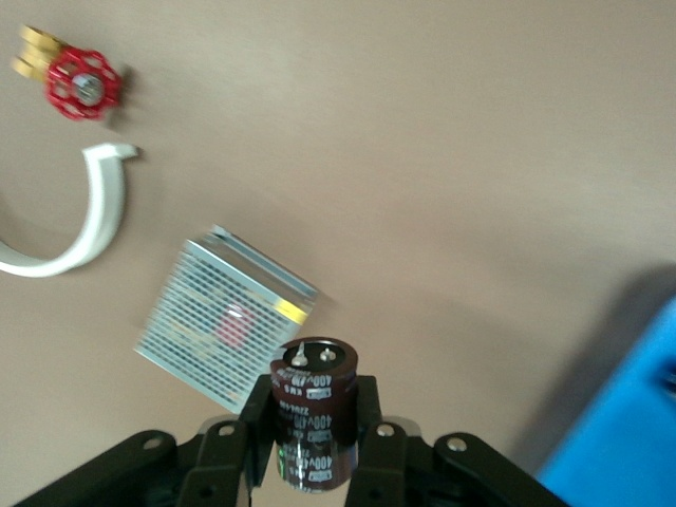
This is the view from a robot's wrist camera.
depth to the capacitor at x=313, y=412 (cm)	12.8
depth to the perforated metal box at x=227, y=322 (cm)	31.0
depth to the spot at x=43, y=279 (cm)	36.9
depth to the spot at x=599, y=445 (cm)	32.9
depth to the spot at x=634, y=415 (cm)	31.8
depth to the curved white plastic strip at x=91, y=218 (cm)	31.9
